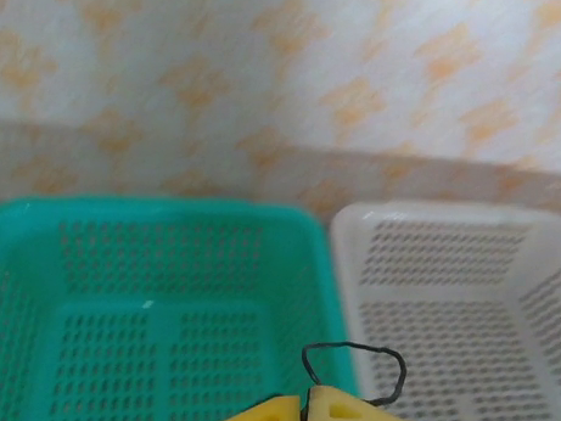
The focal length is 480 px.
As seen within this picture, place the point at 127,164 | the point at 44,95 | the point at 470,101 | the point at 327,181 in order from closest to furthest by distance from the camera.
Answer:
the point at 44,95
the point at 470,101
the point at 127,164
the point at 327,181

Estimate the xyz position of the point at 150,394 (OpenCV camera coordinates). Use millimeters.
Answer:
(-106, 151, 388)

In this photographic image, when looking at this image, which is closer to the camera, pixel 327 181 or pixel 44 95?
pixel 44 95

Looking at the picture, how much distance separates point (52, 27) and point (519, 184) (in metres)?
0.489

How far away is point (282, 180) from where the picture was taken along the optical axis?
0.513 metres

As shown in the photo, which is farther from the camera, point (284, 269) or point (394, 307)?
point (394, 307)

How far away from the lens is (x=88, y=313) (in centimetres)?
42.9

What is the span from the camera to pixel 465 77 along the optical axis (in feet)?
1.427

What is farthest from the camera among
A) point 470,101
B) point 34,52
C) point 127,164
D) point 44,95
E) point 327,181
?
point 327,181

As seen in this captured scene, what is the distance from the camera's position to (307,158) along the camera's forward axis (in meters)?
0.494

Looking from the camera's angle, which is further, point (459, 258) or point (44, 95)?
point (459, 258)

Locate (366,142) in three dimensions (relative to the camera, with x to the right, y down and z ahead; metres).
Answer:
(0.088, -0.068, 0.484)

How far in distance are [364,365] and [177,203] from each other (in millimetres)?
197

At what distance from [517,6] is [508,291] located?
289 mm

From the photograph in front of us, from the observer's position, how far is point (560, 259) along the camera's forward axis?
0.464 meters

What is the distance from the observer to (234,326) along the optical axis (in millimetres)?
444

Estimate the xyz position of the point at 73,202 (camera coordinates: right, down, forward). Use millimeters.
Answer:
(-161, -6, 382)

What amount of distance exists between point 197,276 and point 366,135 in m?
0.213

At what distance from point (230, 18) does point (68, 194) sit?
0.254m

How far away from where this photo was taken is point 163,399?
0.388 m

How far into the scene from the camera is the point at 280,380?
0.408 m

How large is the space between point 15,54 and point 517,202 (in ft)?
1.759

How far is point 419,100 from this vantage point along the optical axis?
1.476 feet
